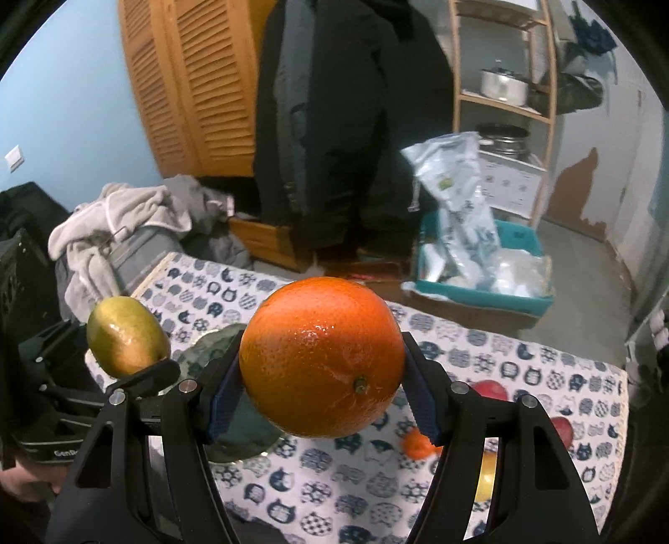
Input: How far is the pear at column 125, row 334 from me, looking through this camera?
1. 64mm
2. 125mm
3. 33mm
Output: 2.
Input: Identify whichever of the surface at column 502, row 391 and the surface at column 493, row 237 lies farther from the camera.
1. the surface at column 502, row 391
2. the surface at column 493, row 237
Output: 2.
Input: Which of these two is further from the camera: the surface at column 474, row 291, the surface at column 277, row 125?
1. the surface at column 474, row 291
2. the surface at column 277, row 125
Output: 2.
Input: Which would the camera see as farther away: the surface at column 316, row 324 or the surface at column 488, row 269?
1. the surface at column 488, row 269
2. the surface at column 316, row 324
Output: 1.
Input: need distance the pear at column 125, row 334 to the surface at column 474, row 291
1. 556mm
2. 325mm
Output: 1.
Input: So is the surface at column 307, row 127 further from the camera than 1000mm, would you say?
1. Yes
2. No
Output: 2.
